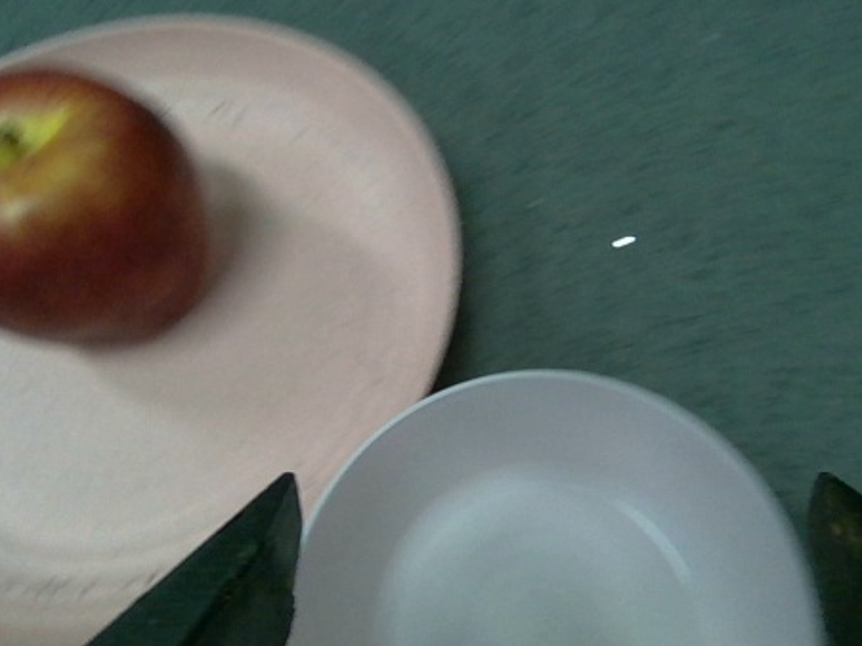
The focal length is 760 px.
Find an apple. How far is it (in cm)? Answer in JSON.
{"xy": [46, 203], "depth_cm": 20.7}
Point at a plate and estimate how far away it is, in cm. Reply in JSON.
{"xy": [43, 476], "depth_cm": 25.4}
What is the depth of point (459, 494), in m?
0.230
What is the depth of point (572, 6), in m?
0.368
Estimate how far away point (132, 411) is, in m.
0.265
